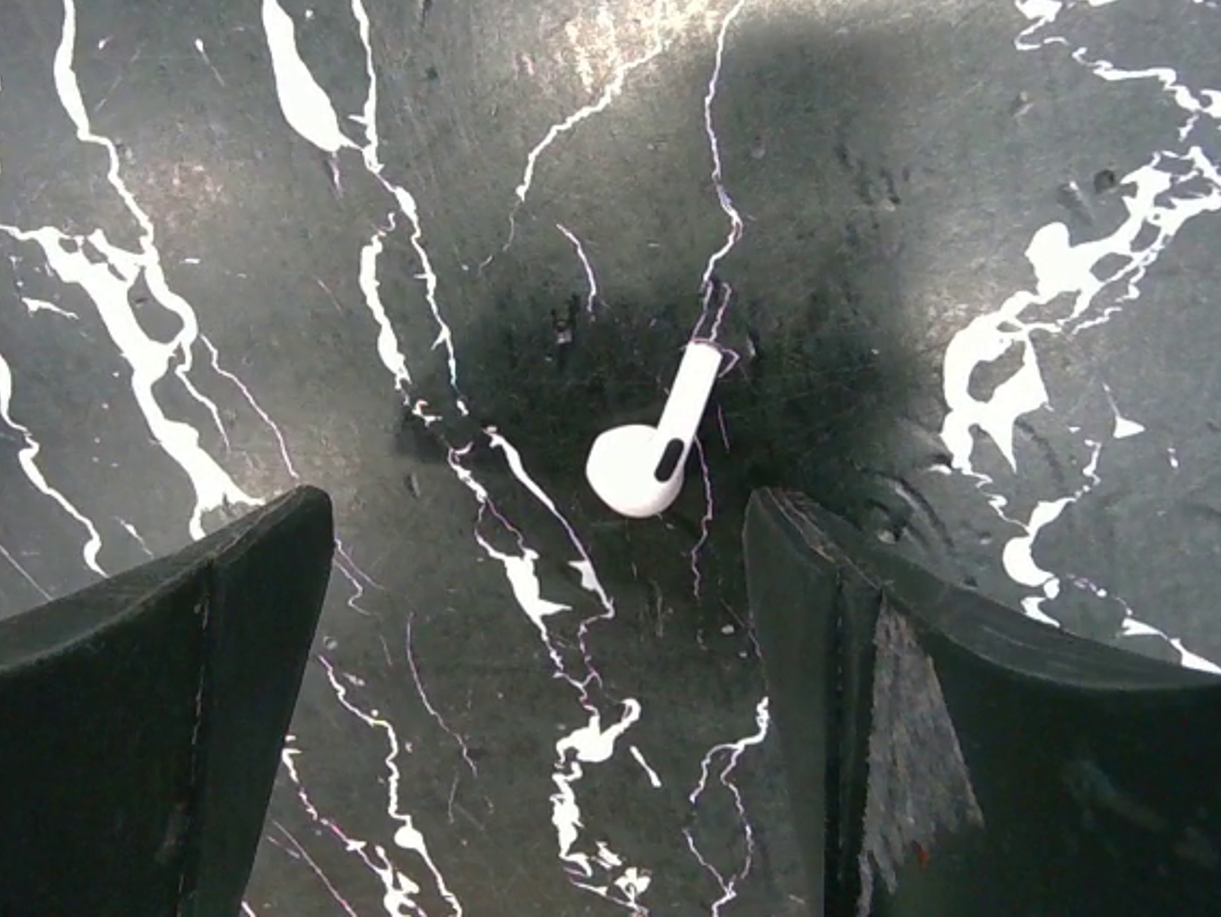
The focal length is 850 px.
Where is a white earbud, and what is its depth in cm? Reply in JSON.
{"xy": [652, 449], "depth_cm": 14.2}
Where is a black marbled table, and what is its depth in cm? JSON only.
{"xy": [216, 141], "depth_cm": 14.8}
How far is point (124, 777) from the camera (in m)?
0.08
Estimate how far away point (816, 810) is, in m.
0.11
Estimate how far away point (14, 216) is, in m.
0.16
